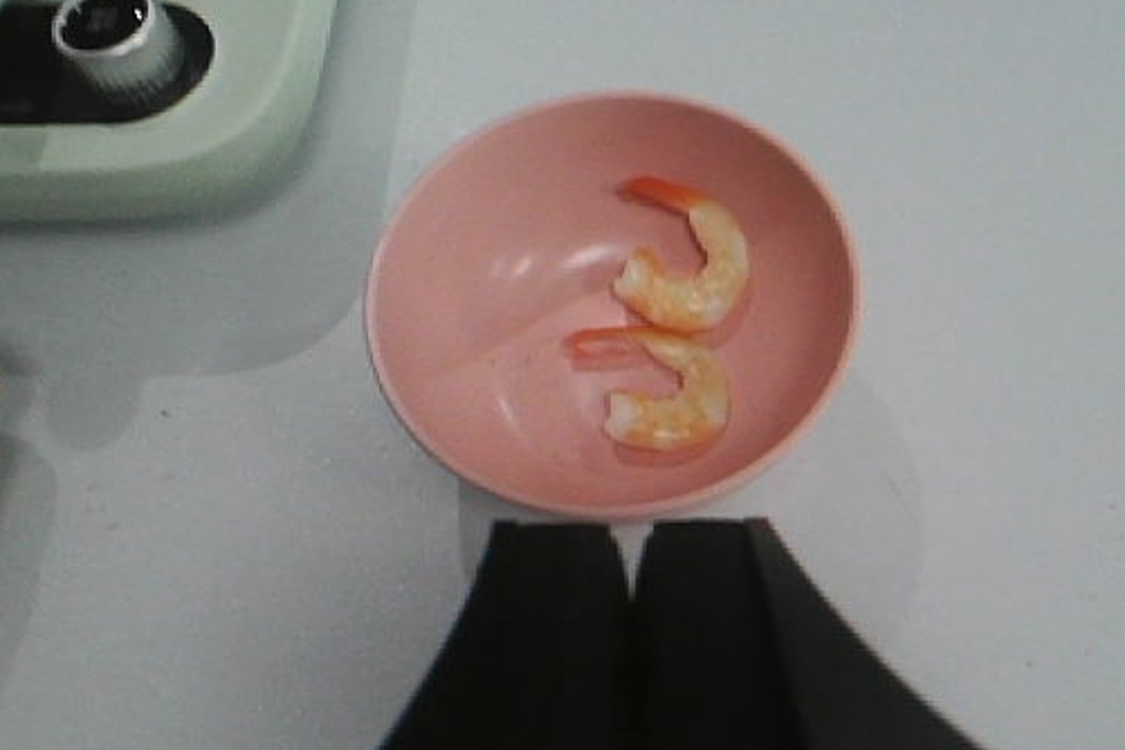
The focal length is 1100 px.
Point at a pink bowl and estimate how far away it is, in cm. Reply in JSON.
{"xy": [499, 254], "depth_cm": 34.8}
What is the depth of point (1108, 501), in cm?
32.2
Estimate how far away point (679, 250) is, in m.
0.353
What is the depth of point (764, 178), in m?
0.329
